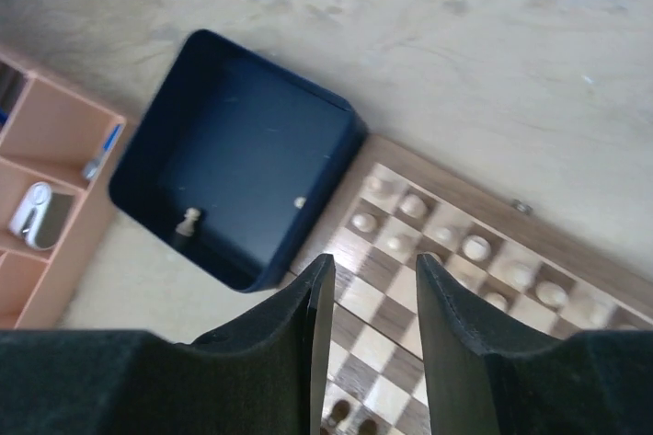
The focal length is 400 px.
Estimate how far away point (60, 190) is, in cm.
39.3
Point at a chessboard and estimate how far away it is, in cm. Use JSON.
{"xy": [405, 210], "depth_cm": 33.3}
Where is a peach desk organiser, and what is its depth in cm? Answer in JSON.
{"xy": [58, 127], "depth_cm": 39.1}
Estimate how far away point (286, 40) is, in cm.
40.4
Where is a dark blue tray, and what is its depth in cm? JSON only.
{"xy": [248, 140], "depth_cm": 40.1}
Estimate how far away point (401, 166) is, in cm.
34.2
